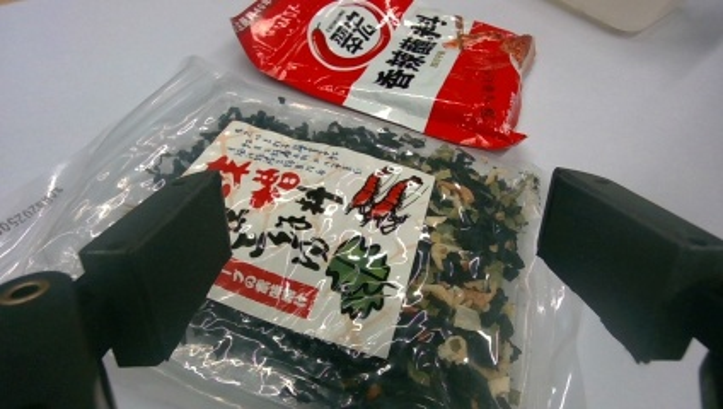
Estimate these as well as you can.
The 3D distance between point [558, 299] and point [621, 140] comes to 15.1 cm.
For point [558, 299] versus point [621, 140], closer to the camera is point [558, 299].
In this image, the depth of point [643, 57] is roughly 33.4 cm.
